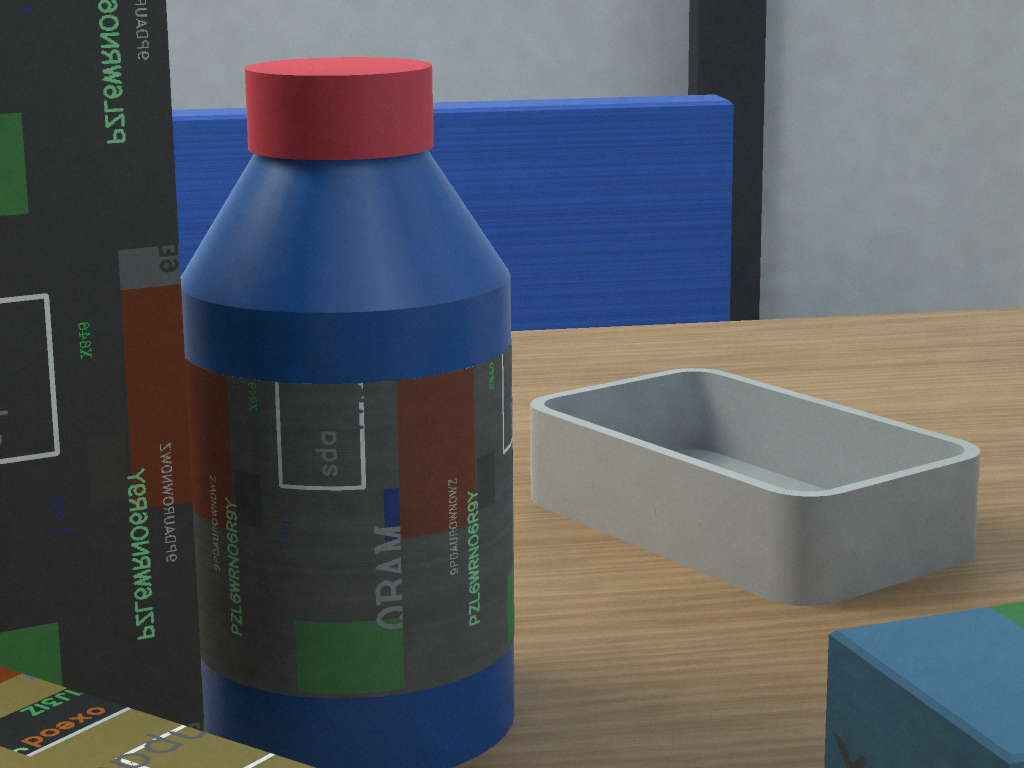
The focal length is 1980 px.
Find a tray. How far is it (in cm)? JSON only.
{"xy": [748, 512], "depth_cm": 40.0}
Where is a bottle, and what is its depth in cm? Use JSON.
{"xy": [351, 434], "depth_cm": 30.6}
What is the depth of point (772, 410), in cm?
46.9
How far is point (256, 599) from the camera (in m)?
0.316
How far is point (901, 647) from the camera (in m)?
0.274
